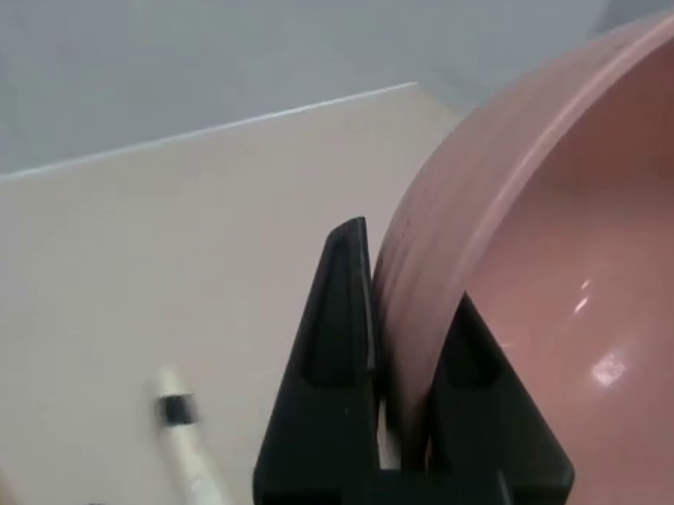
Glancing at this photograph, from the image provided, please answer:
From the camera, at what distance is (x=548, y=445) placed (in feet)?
0.21

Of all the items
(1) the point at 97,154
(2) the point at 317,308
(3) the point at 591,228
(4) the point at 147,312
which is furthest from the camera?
(1) the point at 97,154

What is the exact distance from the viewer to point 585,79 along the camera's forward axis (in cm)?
7.2

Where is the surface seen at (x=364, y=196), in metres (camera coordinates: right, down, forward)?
(0.033, -0.071, 0.632)

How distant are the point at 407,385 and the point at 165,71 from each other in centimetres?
59.9

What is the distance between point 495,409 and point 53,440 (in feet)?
1.26

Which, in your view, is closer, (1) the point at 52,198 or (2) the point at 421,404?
(2) the point at 421,404

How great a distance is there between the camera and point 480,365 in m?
0.08

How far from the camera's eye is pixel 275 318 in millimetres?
468

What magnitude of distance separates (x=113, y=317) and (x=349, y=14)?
1.650 ft

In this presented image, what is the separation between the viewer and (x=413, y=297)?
7.8 centimetres

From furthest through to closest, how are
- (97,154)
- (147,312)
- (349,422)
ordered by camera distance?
(97,154) > (147,312) > (349,422)

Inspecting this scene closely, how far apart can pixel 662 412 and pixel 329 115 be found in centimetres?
67.2

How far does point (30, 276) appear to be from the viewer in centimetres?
46.6

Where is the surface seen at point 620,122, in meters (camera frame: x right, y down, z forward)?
(0.072, -0.033, 0.125)

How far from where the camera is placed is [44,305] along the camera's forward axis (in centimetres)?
44.3

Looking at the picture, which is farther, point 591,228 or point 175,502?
point 175,502

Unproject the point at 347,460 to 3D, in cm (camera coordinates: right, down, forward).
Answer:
(0.1, 2.7, 6.3)

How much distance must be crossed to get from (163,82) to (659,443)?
60.2 cm

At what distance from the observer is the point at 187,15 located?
1.820ft

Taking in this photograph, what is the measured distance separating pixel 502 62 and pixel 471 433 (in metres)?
1.05

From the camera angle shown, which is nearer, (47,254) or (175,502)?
(175,502)

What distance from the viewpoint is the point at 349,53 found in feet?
2.40
